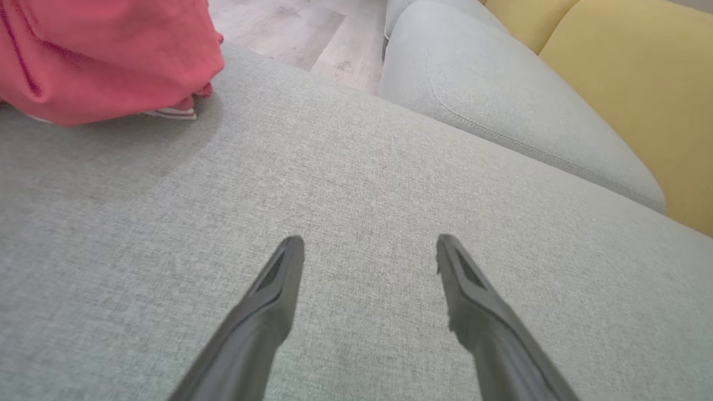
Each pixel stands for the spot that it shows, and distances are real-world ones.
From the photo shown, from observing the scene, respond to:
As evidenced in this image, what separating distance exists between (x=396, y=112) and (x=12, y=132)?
0.289 m

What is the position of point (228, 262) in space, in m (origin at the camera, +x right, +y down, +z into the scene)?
(-0.058, 0.028, 0.152)

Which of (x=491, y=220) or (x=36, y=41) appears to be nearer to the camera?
(x=36, y=41)

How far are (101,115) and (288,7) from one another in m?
1.925

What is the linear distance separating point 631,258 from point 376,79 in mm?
1336

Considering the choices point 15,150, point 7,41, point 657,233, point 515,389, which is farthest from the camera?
point 657,233

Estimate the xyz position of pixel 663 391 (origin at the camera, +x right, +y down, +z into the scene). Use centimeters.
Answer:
(18.1, 11.2, 17.5)

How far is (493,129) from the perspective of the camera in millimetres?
552

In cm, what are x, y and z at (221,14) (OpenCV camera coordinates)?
(-55.6, -76.6, 141.3)

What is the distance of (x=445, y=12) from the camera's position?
1133 millimetres

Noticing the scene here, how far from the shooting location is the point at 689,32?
2.490 ft

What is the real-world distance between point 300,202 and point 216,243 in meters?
0.052

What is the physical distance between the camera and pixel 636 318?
0.211 metres

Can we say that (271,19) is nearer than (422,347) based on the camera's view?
No

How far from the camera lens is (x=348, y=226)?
0.622ft

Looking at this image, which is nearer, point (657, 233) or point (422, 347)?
point (422, 347)

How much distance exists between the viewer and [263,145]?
0.221m

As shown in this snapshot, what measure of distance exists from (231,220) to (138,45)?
89 mm

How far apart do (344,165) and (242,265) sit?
0.347ft

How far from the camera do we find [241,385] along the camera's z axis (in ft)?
0.202

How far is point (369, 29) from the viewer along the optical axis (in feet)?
6.663

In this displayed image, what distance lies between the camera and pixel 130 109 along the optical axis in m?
0.165

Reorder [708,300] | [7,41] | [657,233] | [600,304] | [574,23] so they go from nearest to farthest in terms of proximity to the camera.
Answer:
[7,41] < [600,304] < [708,300] < [657,233] < [574,23]
